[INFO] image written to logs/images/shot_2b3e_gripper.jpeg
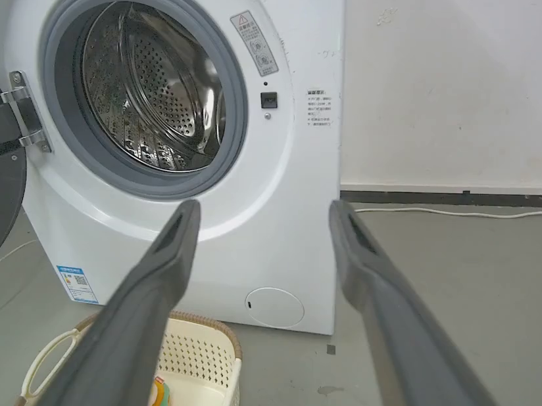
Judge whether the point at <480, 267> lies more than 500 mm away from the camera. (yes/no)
Yes.
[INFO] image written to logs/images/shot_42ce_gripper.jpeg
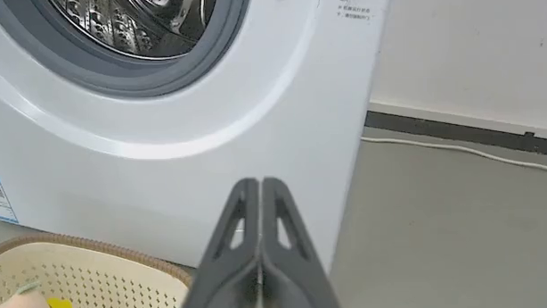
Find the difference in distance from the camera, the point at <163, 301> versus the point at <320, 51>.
Roughly 137 mm.
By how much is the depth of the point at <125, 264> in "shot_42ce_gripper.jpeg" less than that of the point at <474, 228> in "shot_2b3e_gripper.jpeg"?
375 mm.
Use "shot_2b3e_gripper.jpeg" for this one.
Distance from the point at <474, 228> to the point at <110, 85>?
Roughly 989 mm.
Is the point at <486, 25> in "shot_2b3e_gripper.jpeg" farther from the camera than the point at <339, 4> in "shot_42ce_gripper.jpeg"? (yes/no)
Yes.
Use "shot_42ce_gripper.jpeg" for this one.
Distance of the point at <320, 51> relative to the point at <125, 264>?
Roughly 358 mm.
